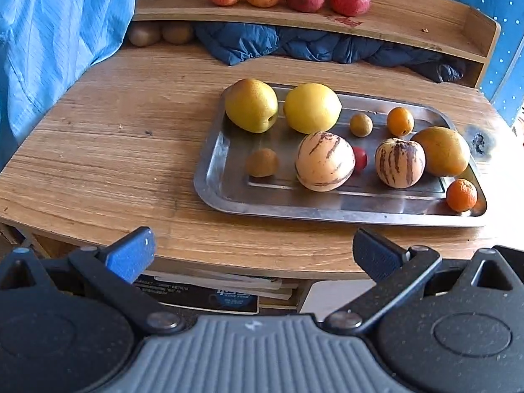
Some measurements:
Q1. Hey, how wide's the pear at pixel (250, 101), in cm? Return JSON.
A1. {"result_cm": 5.5}

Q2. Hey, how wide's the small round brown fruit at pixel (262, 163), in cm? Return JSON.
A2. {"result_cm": 3.0}

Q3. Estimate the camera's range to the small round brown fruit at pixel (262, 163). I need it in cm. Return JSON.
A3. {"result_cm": 27.6}

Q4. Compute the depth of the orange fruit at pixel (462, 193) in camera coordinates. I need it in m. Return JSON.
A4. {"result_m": 0.249}

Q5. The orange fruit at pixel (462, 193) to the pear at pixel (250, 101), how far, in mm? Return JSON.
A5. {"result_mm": 230}

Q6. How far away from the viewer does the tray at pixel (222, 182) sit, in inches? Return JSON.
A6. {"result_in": 11.0}

